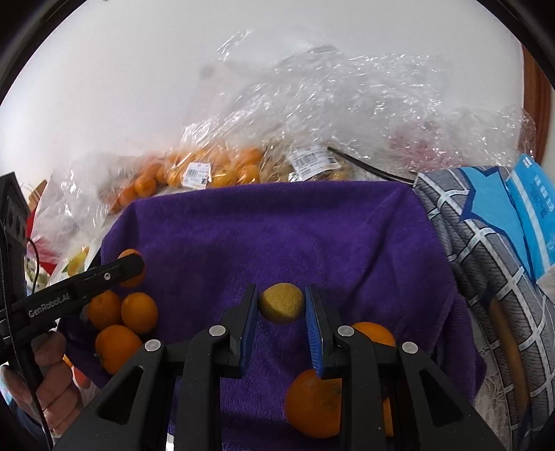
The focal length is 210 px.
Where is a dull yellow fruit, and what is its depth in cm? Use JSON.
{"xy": [282, 303], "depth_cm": 10.9}
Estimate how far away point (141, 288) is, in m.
0.173
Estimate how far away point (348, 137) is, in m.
0.230
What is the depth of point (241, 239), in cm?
19.9
